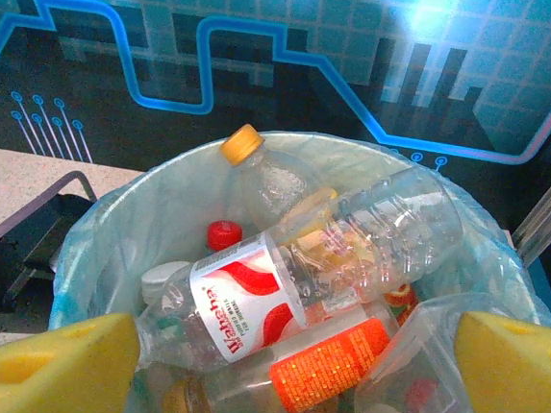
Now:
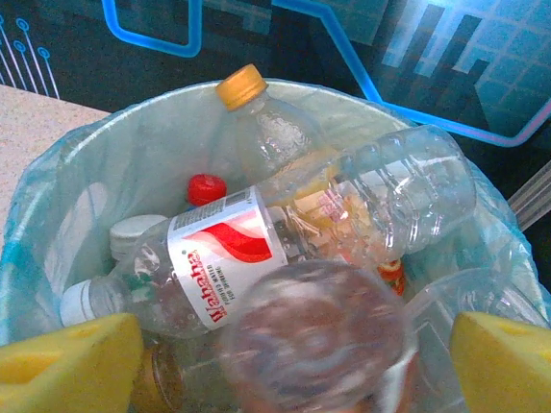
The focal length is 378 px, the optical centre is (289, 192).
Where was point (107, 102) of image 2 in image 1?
[133, 162]
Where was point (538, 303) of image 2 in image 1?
[531, 313]
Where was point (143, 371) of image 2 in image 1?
[177, 402]
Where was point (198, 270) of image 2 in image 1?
[216, 303]
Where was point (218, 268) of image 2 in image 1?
[233, 301]
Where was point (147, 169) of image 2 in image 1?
[170, 221]
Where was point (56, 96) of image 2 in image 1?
[89, 161]
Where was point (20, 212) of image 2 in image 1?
[65, 268]
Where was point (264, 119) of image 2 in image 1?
[263, 170]
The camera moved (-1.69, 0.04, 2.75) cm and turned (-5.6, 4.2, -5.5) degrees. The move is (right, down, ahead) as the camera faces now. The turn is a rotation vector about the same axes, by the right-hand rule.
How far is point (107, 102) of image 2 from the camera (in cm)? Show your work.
Same point in image 1: (133, 162)
Lens distortion: small
Without the rotation = (133, 162) rotated by (5.6, -4.2, 5.5) degrees = (103, 106)
Parallax in x = 103 - 107 = -4 px, too small to triangulate
Depth by eye ≈ 61.2 cm
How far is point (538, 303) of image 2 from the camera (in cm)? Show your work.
Same point in image 1: (531, 313)
Lens distortion: small
Without the rotation = (531, 313) rotated by (5.6, -4.2, 5.5) degrees = (478, 289)
Parallax in x = 478 - 538 = -60 px
Pixels from centre = 478 - 289 = 189 px
Depth = (focal length · move right - pixels from centre · move ahead) / parallax = (378 · (-1.69) - 189 · 2.75) / (-60) = (-638.82 - 519.75) / (-60) = -1158.57 / (-60) = 19.3 cm
